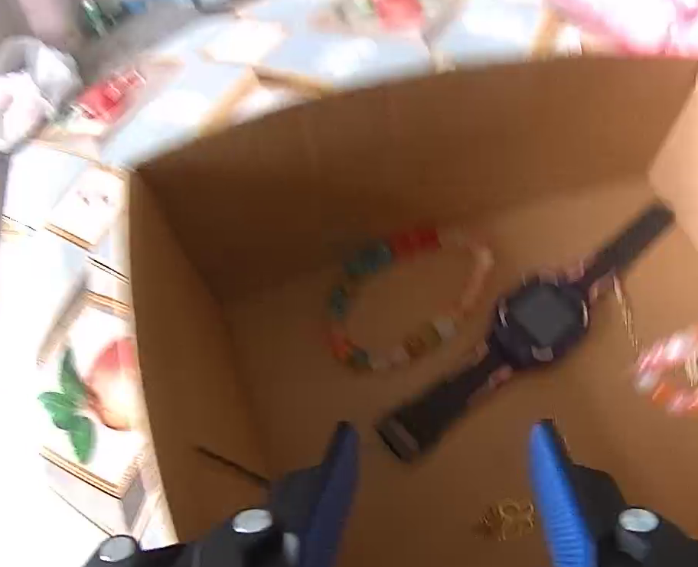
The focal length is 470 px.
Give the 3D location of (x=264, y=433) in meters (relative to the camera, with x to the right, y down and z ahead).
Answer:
(-0.044, 0.074, 0.225)

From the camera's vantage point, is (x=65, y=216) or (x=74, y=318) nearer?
(x=74, y=318)

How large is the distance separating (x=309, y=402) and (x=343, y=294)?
0.06 metres

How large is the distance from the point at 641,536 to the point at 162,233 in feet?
0.66

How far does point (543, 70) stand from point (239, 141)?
0.481ft

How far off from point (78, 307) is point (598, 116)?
0.34m

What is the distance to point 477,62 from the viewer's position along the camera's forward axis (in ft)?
0.62

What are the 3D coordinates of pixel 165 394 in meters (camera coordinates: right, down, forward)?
(-0.060, 0.034, 0.140)

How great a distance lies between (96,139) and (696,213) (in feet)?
1.57

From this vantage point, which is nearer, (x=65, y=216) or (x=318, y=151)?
(x=318, y=151)

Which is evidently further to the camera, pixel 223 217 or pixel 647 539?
pixel 223 217

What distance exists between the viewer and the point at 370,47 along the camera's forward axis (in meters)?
0.39

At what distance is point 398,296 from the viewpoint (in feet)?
0.83

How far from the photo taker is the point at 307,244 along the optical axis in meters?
0.26

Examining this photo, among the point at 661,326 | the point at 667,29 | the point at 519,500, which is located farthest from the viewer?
the point at 667,29

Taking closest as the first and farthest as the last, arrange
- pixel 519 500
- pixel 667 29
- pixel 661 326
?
pixel 519 500 → pixel 661 326 → pixel 667 29

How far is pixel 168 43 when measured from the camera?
0.43 m

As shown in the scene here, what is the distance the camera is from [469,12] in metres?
0.41

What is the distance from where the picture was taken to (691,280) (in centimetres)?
24.1

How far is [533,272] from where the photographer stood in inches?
10.00

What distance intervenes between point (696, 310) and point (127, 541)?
0.995 feet

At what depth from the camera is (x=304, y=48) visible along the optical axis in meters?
0.40

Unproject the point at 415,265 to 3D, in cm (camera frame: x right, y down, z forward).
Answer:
(3.7, -1.1, 26.3)
